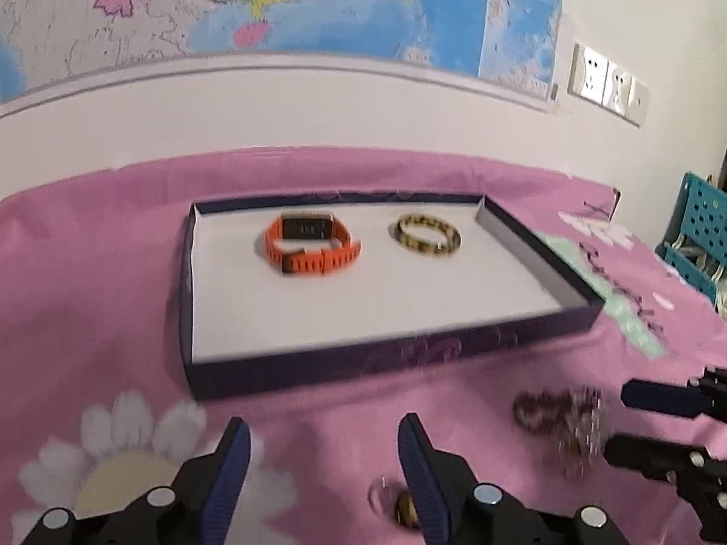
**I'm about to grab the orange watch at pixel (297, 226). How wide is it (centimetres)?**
Roughly 7.1 centimetres.

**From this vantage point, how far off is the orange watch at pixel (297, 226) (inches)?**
11.6 inches.

